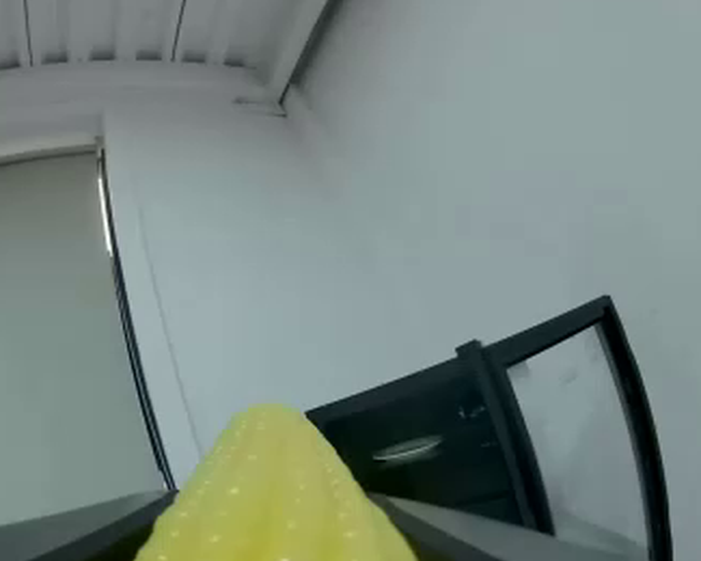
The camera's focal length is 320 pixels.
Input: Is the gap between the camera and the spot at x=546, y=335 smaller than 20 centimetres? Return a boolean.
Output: false
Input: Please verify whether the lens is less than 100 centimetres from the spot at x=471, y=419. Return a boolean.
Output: true
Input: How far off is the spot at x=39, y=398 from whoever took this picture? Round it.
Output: 76 centimetres
